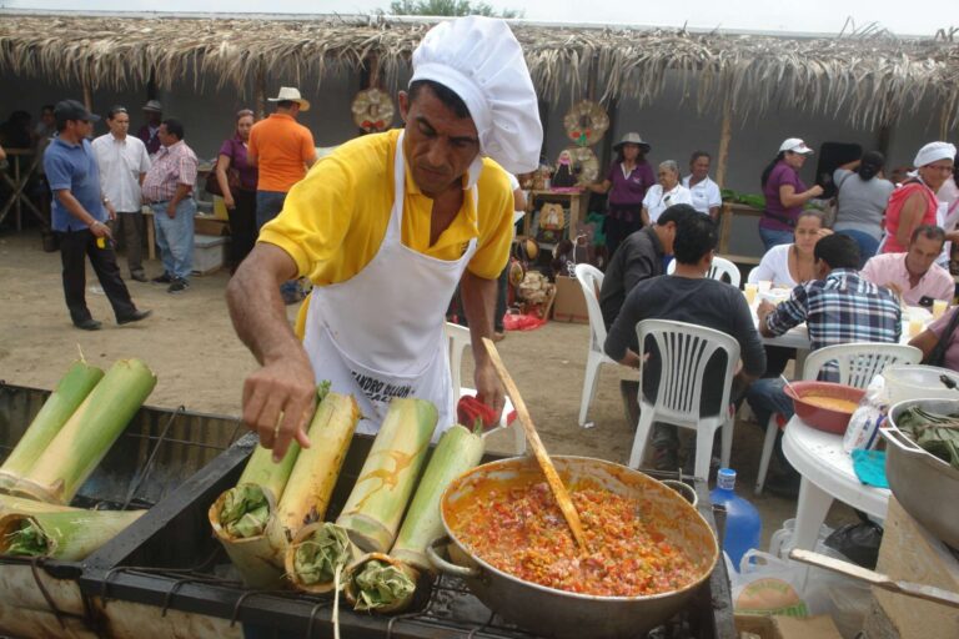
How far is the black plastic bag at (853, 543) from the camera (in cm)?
257.2
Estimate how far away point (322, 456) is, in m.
1.546
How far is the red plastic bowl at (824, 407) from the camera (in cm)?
297.9
